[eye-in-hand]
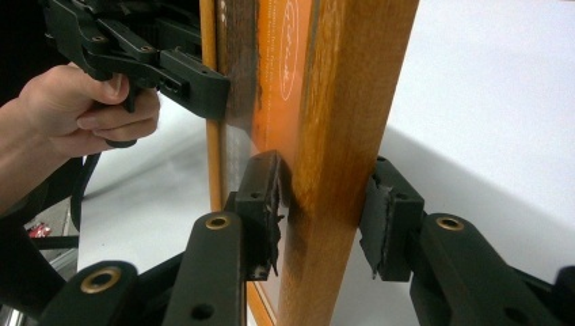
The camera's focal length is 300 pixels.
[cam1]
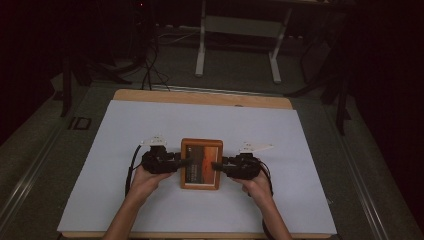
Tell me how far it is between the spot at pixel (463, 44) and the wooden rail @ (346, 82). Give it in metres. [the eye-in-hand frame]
Just about 0.298 meters.
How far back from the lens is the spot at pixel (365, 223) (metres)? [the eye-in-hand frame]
It's roughly 0.086 meters from the lens.
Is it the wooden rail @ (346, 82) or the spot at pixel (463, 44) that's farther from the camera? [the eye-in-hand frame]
The spot at pixel (463, 44) lies farther out.
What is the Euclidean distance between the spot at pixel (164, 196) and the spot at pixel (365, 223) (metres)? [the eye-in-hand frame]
My estimate is 0.243 meters.
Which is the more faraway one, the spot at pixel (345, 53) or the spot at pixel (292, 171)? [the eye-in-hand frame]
Probably the spot at pixel (292, 171).
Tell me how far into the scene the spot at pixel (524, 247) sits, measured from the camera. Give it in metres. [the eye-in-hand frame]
Depth: 0.149 meters.
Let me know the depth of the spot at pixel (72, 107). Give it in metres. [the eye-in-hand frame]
The depth is 0.199 meters.
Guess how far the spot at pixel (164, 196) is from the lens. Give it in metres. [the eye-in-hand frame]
Roughly 0.284 meters.
